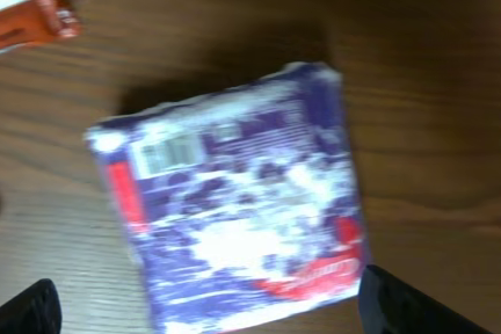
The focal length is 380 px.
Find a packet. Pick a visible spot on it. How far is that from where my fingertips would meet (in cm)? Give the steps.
Where the fingertips would meet: pixel (197, 306), depth ≈ 9.5 cm
Packet: pixel (226, 167), depth ≈ 18.5 cm
Forward = object depth - fingertip depth = 18.5 - 9.5 = 9.0 cm
Right of the fingertips ≈ 1.4 cm
Down from the fingertips ≈ -3.5 cm
Distance = √(forward² + right² + down²) = √(9.0² + 1.4² + (-3.5)²) = 9.8 cm
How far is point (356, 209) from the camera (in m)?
0.195
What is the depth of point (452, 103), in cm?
24.2
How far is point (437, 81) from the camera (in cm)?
24.0
